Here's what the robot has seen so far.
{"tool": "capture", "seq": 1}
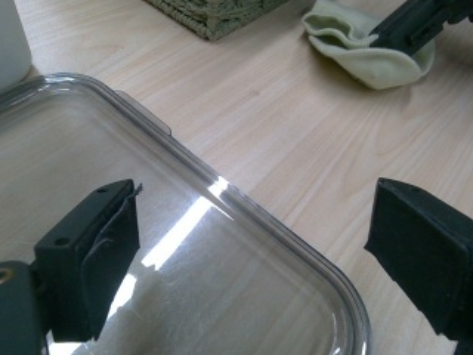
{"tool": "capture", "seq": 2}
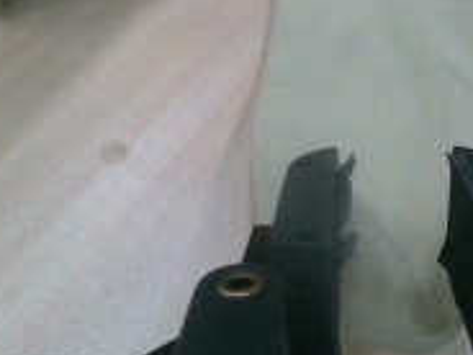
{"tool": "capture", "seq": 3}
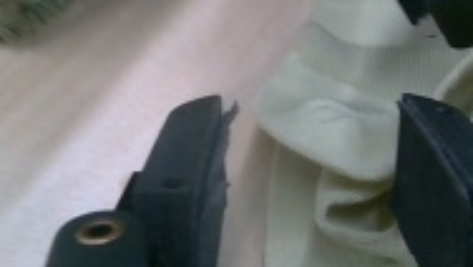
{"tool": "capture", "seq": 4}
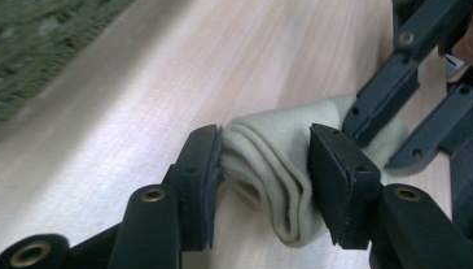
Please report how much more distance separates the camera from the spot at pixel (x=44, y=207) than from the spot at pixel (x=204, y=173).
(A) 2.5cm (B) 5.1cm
A

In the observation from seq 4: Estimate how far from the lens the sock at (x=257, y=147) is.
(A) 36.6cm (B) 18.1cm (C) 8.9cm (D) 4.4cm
C

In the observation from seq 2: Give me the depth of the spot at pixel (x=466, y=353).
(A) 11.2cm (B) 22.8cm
A

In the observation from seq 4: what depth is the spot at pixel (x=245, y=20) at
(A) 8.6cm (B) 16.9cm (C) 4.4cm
B

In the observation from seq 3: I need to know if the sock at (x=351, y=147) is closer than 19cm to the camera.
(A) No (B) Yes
B

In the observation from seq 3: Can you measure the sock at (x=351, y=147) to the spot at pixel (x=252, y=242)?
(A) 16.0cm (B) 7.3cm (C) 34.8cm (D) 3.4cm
D

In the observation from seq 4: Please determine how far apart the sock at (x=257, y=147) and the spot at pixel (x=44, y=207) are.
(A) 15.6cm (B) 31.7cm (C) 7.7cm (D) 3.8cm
C

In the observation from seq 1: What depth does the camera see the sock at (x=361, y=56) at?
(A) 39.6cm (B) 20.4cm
B

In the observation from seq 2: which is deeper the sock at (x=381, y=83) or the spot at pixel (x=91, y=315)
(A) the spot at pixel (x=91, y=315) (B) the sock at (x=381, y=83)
B

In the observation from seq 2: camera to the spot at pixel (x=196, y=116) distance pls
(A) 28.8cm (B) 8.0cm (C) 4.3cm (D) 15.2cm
D

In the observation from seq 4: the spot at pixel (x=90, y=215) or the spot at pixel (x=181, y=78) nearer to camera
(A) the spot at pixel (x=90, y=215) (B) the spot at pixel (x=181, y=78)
A

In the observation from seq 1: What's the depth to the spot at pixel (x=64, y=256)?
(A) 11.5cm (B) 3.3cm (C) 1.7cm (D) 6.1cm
D

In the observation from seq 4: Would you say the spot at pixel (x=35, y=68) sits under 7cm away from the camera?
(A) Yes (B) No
B

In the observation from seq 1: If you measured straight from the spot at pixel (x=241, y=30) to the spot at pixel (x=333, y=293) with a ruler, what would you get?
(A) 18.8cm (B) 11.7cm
A

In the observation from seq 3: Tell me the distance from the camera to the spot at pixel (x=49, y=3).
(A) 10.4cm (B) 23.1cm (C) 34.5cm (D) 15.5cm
D

